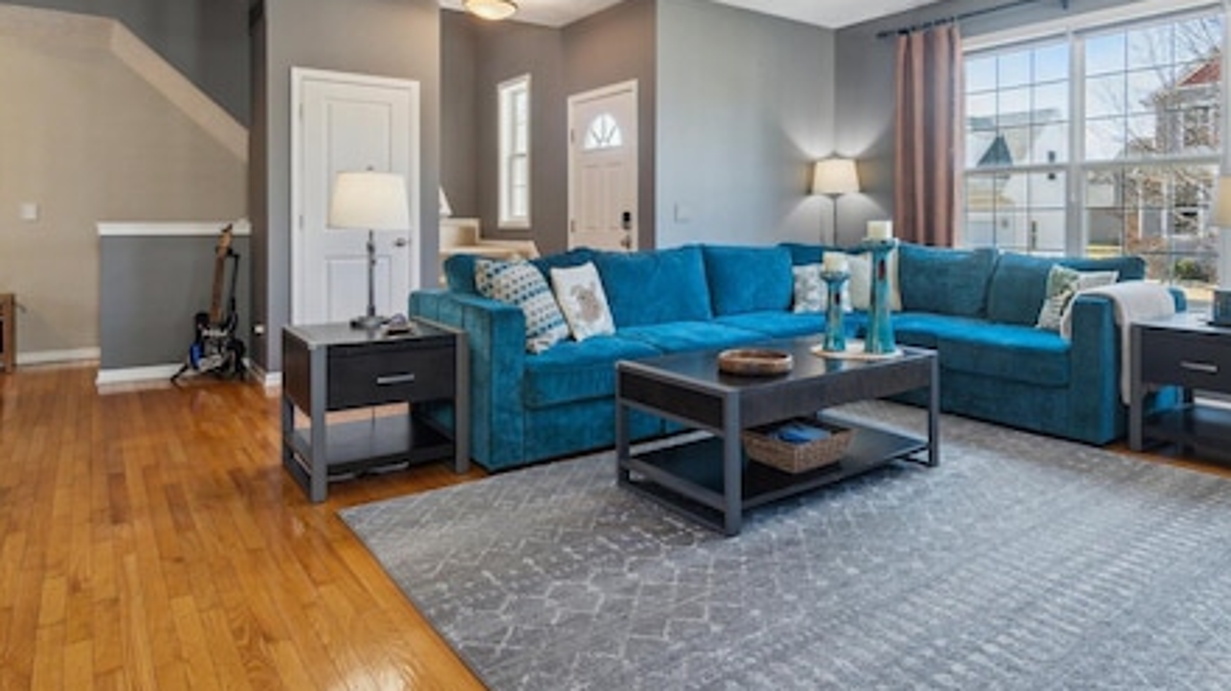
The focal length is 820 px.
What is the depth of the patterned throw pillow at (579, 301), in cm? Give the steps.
Edge pixels: (572, 265), (594, 338)
Real size ≈ 37.0 cm
Size in pixels = √((594 - 572)² + (338 - 265)²) = 76 px
Depth = focal length · real size / size in pixels = 820 · 37.0 / 76 = 399.2 cm
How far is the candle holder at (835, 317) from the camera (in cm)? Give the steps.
Edge pixels: (835, 270), (835, 354)
Real size ≈ 35.7 cm
Size in pixels = 354 - 270 = 84 px
Depth = focal length · real size / size in pixels = 820 · 35.7 / 84 = 348.5 cm
